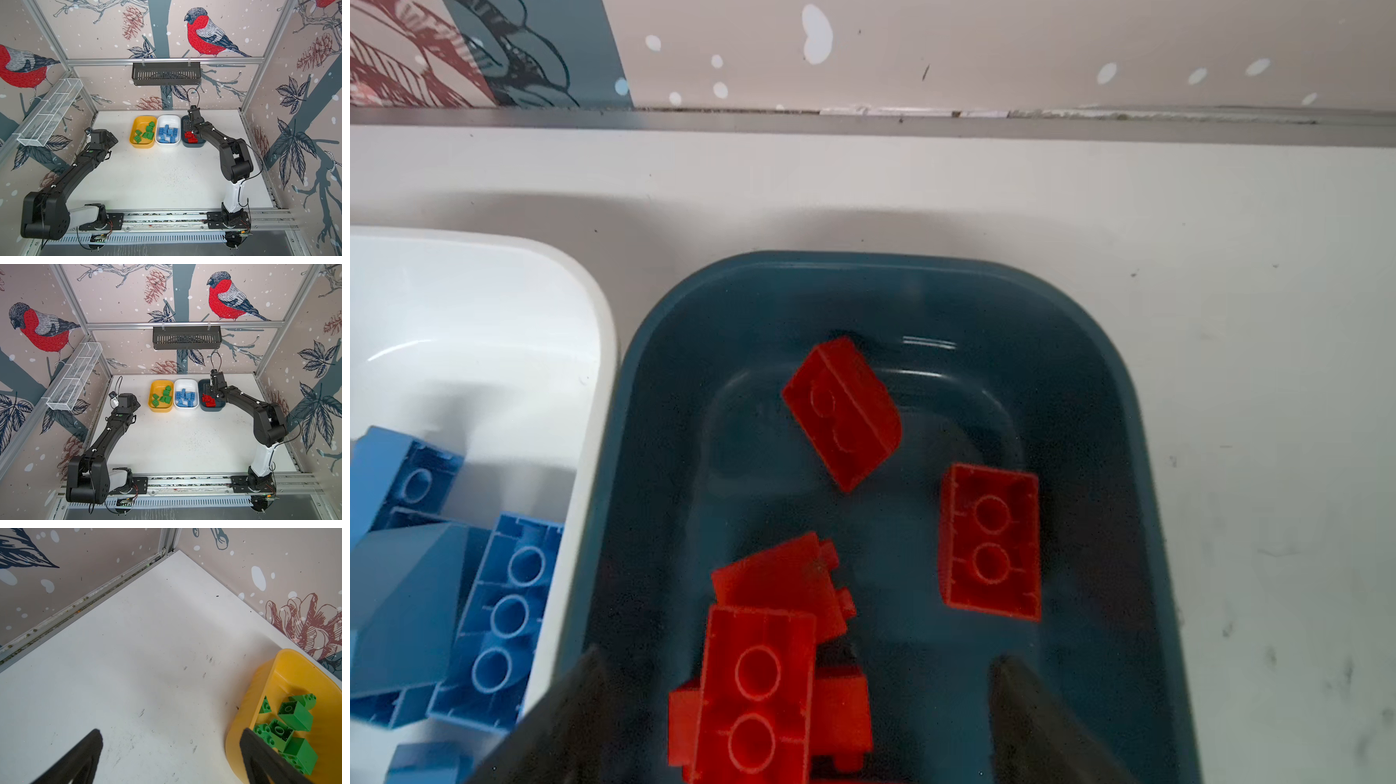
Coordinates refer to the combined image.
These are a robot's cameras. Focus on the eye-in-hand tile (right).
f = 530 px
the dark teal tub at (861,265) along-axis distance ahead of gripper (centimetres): 11.7
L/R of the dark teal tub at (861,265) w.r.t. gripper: right
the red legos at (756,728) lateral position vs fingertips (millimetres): left by 10
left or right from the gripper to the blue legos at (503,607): left
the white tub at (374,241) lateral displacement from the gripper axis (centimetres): left by 15.4
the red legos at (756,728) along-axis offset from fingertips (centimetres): 2.9
